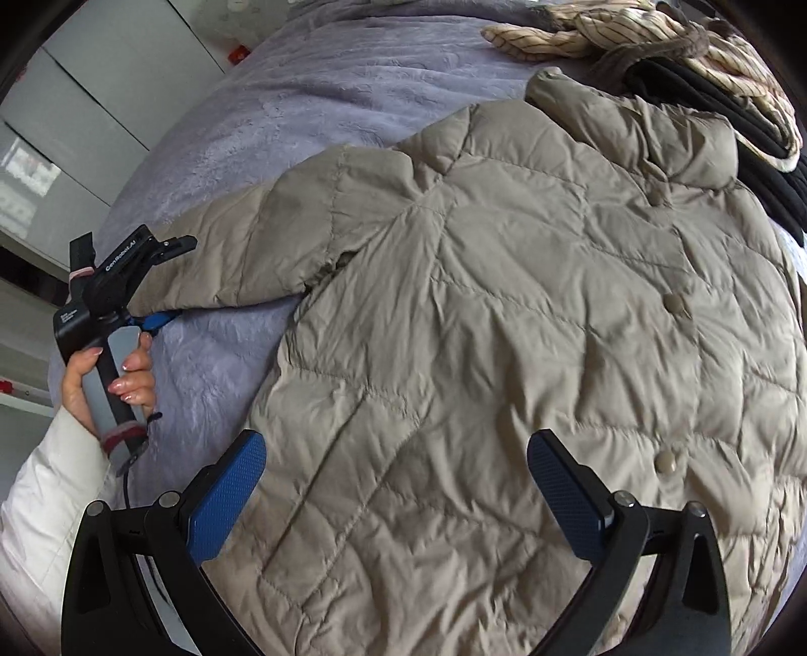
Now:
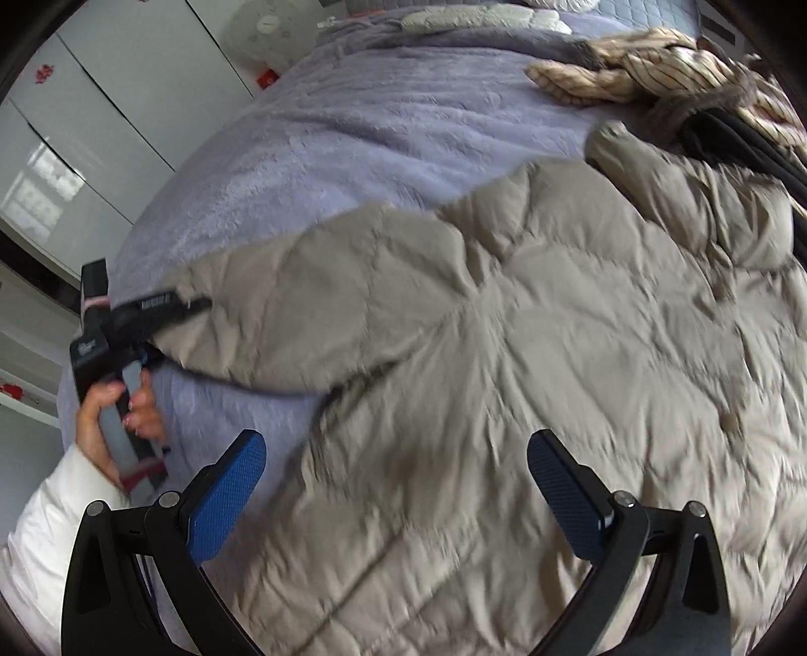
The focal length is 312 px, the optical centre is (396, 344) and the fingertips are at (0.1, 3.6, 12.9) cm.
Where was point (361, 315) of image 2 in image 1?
[327, 224]
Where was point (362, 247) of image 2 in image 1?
[328, 176]
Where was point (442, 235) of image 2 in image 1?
[394, 159]
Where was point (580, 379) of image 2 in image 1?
[513, 255]
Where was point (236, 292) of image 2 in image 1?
[219, 232]
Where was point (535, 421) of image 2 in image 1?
[474, 285]
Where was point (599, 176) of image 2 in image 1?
[534, 109]
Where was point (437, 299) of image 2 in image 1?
[389, 204]
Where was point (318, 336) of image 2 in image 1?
[291, 246]
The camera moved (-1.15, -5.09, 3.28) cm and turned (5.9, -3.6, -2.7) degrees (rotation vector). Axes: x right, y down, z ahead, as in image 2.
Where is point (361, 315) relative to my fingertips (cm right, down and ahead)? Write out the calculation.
In image 1: (327, 224)
Lens distortion: too large to triangulate
Depth by eye ~ 19.7 cm
Right of the camera = (x - centre x) * depth / focal length = (361 - 396) * 19.7 / 312 = -2.2 cm
Down from the camera = (y - centre y) * depth / focal length = (315 - 344) * 19.7 / 312 = -1.8 cm
Offset = (right, down, depth) - fingertips = (-2.2, -1.8, 19.7) - (0.1, 3.6, 12.9) = (-2.3, -5.4, 6.8) cm
Between the fingers? no
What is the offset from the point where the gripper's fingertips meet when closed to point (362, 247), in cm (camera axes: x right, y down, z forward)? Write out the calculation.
In image 1: (328, 176)
Lens distortion: too large to triangulate
Depth by eye ~ 21.7 cm
Right of the camera ~ -2.4 cm
Down from the camera ~ -7.0 cm
Offset = (right, down, depth) - fingertips = (-2.4, -7.0, 21.7) - (0.1, 3.6, 12.9) = (-2.5, -10.6, 8.8) cm
Between the fingers? no
